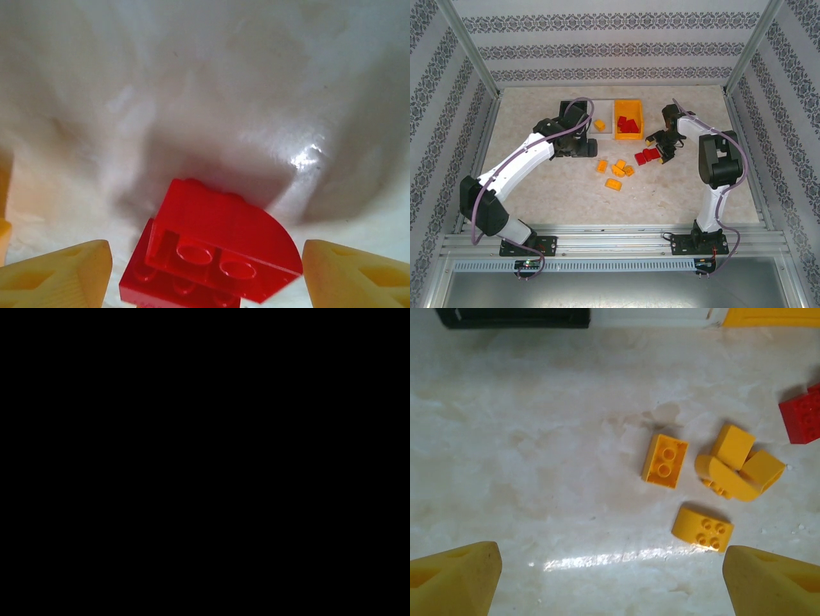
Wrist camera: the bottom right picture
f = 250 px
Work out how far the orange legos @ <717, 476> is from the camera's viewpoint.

24.1 centimetres

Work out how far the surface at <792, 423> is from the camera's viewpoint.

26.7 centimetres

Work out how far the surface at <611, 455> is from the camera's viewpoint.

26.0 centimetres

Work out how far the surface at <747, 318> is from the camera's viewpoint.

22.8 centimetres

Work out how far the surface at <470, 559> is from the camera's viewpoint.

7.6 centimetres

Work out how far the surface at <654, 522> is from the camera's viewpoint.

27.1 centimetres

